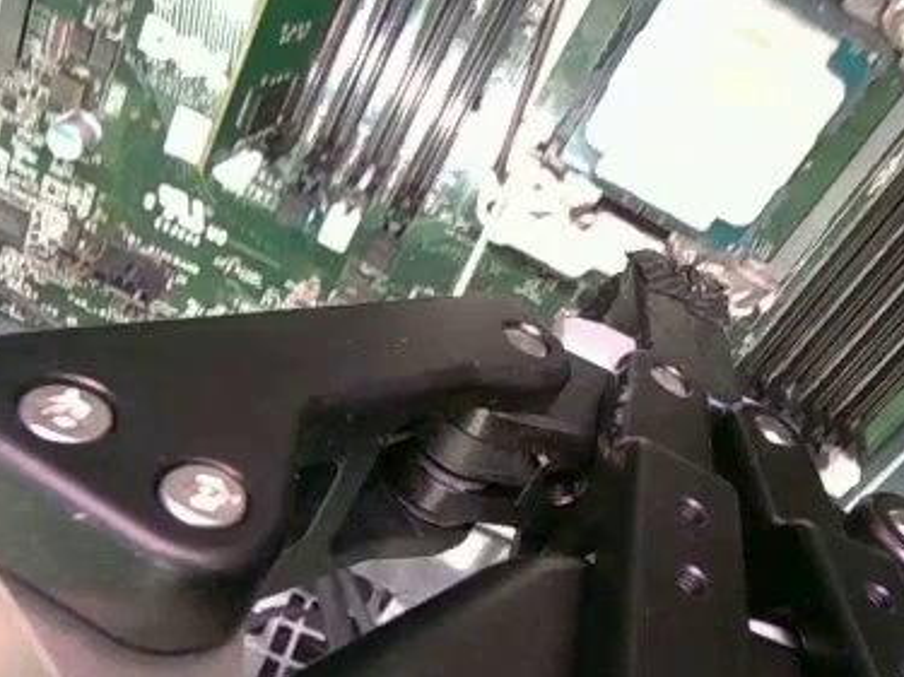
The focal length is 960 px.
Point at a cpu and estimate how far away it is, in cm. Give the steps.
Position in the image: (729, 87)
Edge pixels: (649, 202), (781, 6)
Size in pixels = √((781 - 649)² + (202 - 6)²) = 236 px
Actual size ≈ 4.8 cm
Depth = focal length × actual size / size in pixels = 960 × 4.8 / 236 = 19.5 cm
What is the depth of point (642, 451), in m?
0.098
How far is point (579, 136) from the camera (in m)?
0.205
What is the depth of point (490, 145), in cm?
21.2
